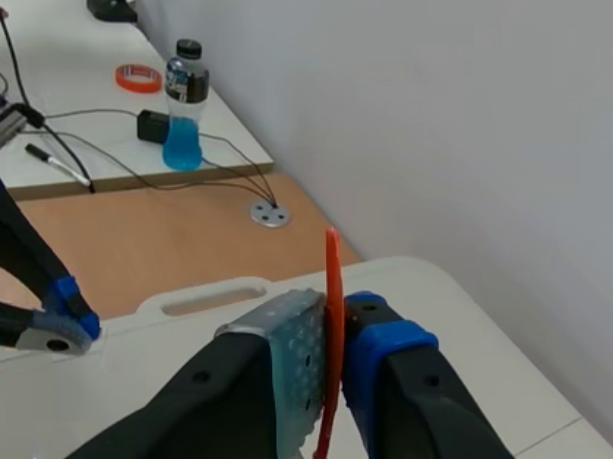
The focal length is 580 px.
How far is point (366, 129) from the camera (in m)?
0.92
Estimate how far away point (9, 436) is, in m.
0.40
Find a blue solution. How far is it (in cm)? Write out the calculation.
Pixel: (180, 149)
Edge pixels: (182, 117), (182, 170)
Size in pixels = 170 - 117 = 53 px
Actual size ≈ 9.3 cm
Depth = focal length * actual size / size in pixels = 580 * 9.3 / 53 = 101.8 cm
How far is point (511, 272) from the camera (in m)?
0.76
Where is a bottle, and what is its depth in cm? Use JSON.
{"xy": [186, 73], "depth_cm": 91.9}
